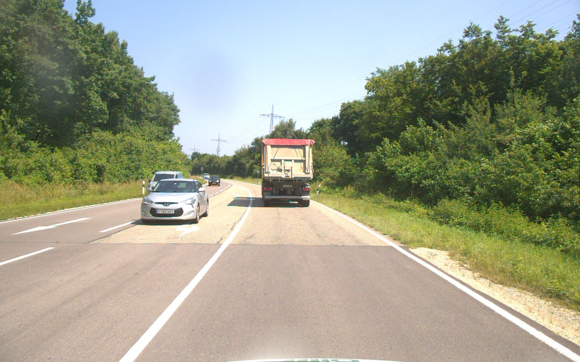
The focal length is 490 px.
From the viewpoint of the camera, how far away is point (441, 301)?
6.19 metres

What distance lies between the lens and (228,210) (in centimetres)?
2170

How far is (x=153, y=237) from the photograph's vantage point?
39.7ft

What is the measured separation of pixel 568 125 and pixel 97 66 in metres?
43.2

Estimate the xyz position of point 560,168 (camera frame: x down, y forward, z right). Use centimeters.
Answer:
(-31, 1584, 862)

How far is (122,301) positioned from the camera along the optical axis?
608 centimetres

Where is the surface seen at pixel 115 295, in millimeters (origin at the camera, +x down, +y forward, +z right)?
(1457, 6356, -2331)

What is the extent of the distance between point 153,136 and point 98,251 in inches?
2281

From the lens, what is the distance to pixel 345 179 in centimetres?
4707

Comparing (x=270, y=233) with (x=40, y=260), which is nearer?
(x=40, y=260)

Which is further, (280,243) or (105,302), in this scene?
(280,243)

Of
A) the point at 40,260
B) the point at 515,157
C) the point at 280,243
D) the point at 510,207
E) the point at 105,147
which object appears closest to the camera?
the point at 40,260

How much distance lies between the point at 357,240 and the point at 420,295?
554 cm

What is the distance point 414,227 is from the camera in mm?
13985

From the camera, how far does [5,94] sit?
45.5m

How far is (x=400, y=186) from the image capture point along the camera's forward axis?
3040 centimetres

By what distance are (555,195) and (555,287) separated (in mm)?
8548

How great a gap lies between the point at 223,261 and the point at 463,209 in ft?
35.4

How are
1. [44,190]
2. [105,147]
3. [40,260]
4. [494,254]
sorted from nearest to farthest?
1. [40,260]
2. [494,254]
3. [44,190]
4. [105,147]

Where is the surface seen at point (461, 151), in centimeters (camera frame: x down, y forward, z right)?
(-126, 2436, 832)

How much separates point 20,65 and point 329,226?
33.5 m

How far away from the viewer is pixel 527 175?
16.3 meters
